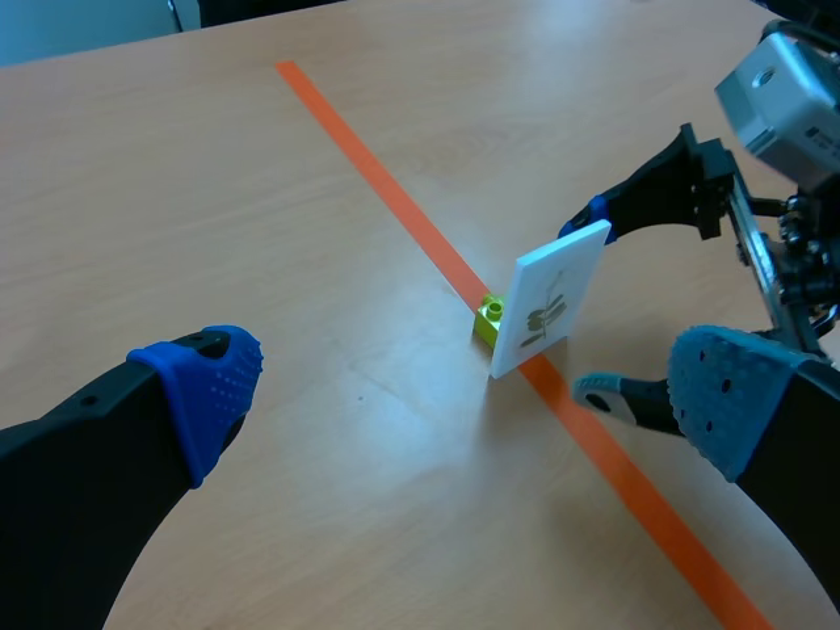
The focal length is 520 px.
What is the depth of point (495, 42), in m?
0.489
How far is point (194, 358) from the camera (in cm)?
9.0
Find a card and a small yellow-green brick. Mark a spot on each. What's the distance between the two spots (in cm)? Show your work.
Card: at (551, 299), depth ≈ 26.8 cm
Small yellow-green brick: at (488, 319), depth ≈ 30.3 cm
Offset in the image plane ≈ 3.0 cm
Depth offset = 30.3 - 26.8 = 3.5 cm
Distance = √(offset in the image plane² + depth offset²) = √(3.0² + 3.5²) = 4.6 cm
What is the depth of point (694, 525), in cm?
26.0
